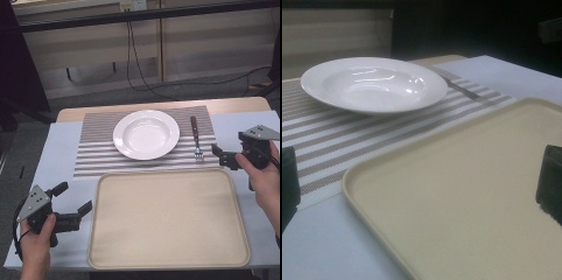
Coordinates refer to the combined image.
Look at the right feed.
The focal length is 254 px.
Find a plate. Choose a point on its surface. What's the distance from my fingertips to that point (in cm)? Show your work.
Where the fingertips would meet: pixel (413, 156), depth ≈ 11.4 cm
Plate: pixel (371, 85), depth ≈ 42.6 cm
Ahead = object depth − fingertip depth = 42.6 − 11.4 = 31.2 cm
Right of the fingertips ≈ -4.4 cm
Down from the fingertips ≈ -9.9 cm
Distance = √(ahead² + right² + down²) = √(31.2² + (-4.4)² + (-9.9)²) = 33.0 cm
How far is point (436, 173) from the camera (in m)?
0.256
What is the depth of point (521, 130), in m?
0.345
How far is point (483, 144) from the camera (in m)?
0.308
